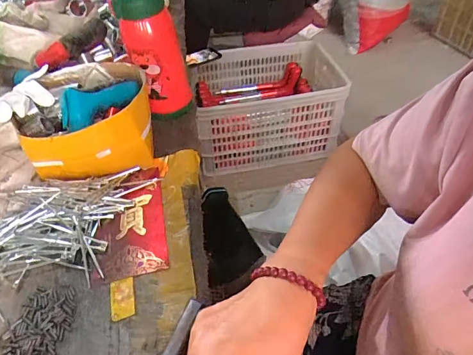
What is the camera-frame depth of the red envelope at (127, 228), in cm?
46.5
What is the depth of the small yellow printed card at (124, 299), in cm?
39.4
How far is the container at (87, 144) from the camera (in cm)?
52.5
